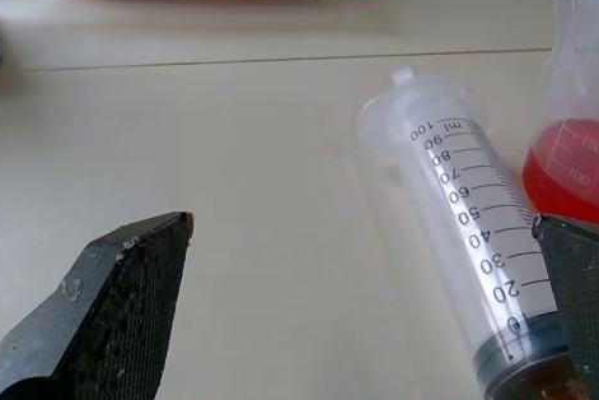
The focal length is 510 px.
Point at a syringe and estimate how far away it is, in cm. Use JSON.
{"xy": [472, 207], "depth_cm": 16.5}
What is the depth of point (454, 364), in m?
0.146
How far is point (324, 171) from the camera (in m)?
0.215
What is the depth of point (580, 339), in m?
0.085
